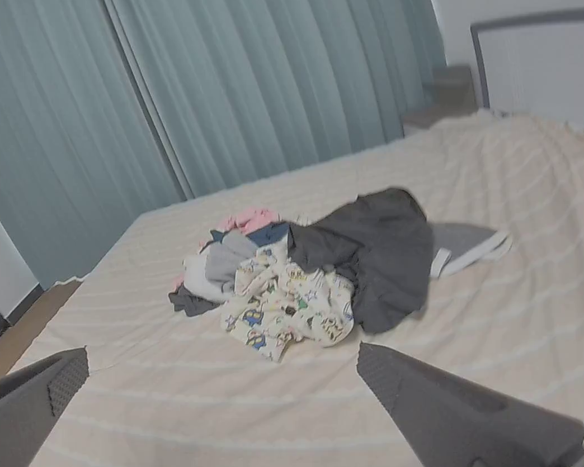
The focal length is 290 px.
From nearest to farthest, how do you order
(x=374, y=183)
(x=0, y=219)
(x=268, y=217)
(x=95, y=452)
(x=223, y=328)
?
(x=95, y=452) → (x=223, y=328) → (x=268, y=217) → (x=374, y=183) → (x=0, y=219)

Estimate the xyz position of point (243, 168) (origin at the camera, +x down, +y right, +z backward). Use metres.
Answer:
(-0.379, -0.276, -1.660)

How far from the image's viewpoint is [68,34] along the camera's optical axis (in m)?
1.103

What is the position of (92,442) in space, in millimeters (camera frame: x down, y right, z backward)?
(396, -329, -378)

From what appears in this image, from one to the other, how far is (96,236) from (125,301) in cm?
133.4

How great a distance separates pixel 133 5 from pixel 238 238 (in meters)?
1.475

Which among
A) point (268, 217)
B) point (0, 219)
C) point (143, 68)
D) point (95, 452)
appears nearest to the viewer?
point (95, 452)

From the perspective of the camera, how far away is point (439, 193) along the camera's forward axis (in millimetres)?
843

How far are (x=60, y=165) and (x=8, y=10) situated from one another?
1.141 metres

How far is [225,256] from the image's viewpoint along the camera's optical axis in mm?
697

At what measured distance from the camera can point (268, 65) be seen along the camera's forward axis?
4.625ft

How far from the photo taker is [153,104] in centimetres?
137.5

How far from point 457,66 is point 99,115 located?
6.868ft

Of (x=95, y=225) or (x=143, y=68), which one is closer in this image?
(x=143, y=68)

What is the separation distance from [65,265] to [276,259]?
2.122 m

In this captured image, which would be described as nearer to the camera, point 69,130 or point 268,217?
point 268,217

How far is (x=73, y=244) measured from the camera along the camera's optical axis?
1772 millimetres

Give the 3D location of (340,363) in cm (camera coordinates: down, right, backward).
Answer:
(21.5, 8.7, -47.4)

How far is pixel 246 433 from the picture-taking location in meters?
0.395

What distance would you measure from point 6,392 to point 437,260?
654mm

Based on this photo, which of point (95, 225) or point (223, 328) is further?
point (95, 225)

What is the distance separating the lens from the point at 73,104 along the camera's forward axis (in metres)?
1.307

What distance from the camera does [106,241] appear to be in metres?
1.795
